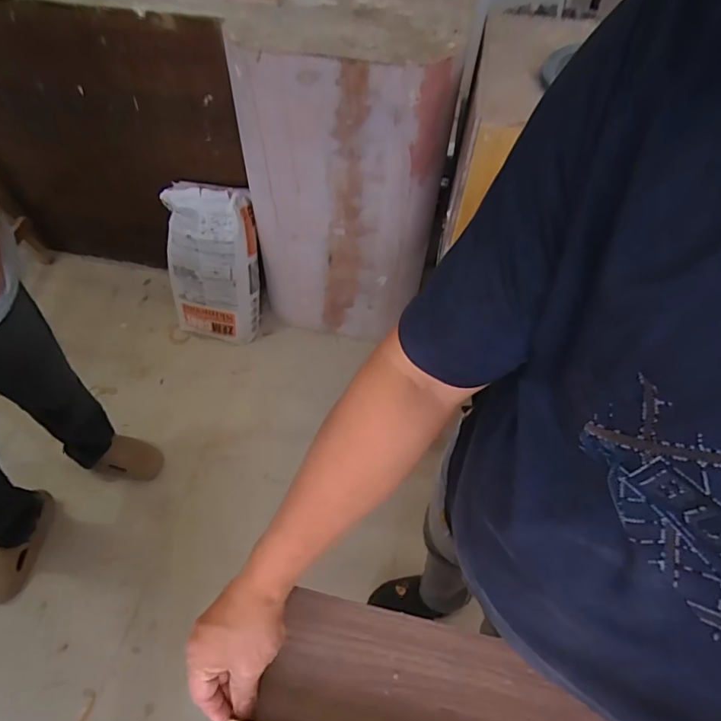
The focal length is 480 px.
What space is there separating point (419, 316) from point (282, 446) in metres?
1.029

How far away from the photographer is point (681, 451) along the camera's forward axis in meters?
0.213

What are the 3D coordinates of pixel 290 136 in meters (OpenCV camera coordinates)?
(-0.162, -0.505, 1.079)

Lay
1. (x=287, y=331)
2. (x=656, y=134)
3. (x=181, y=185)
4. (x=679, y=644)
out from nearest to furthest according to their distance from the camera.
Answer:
(x=656, y=134) → (x=679, y=644) → (x=181, y=185) → (x=287, y=331)

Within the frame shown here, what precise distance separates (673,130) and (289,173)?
1089 mm

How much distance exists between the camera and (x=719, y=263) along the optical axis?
18.0 cm

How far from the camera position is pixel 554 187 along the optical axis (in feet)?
0.701

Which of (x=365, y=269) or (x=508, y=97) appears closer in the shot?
(x=508, y=97)

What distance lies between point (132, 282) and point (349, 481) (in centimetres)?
168.7

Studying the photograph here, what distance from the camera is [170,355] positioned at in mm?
1535

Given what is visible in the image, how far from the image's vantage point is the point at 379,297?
1.436 meters

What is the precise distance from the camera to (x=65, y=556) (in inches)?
46.78

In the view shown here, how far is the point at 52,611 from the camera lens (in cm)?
111.1

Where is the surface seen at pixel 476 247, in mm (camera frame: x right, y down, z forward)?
(68, -67, 290)

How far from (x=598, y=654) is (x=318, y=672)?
0.819 ft

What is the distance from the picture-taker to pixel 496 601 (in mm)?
351

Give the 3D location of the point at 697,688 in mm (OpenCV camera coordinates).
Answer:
(165, 162, 242)

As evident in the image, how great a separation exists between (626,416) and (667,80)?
0.453ft

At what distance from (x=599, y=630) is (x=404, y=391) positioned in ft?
0.607

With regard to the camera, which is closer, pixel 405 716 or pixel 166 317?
pixel 405 716

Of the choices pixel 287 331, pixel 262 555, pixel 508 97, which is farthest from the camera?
pixel 287 331

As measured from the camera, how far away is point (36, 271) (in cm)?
181.5

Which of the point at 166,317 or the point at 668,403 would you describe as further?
the point at 166,317
